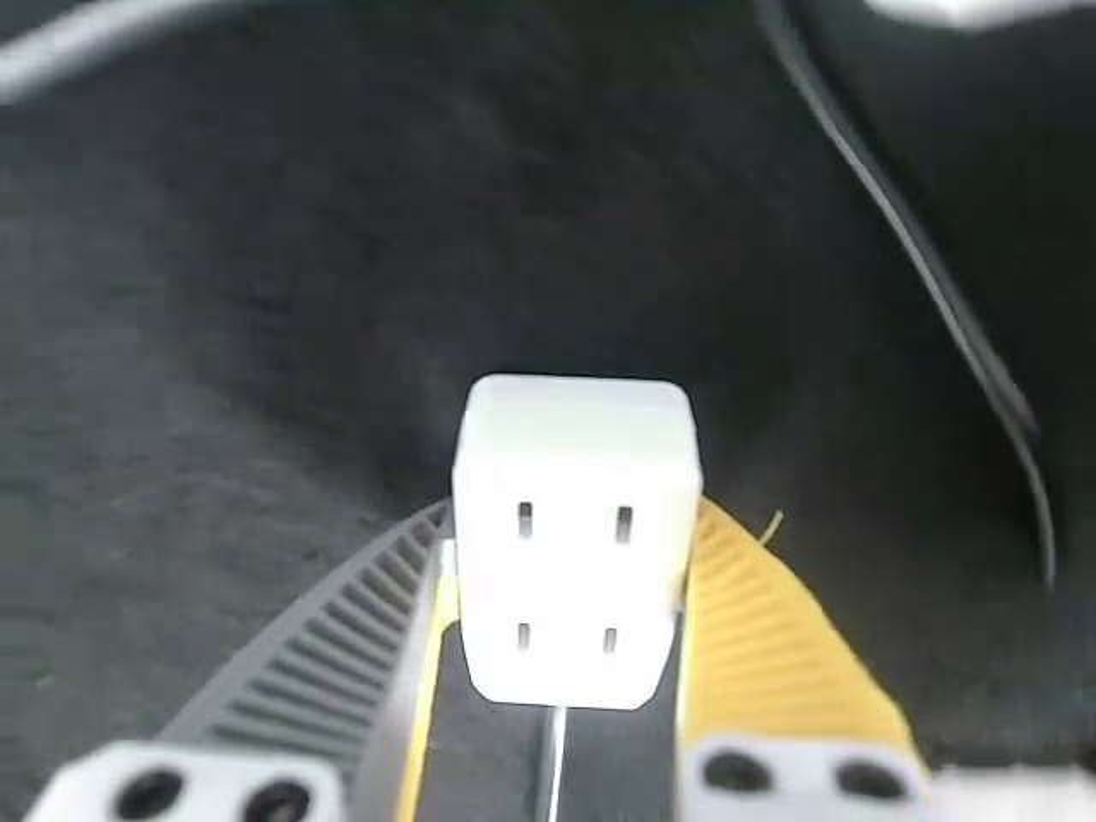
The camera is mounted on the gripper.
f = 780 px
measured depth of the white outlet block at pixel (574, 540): 0.105 m
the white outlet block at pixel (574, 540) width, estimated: 0.032 m
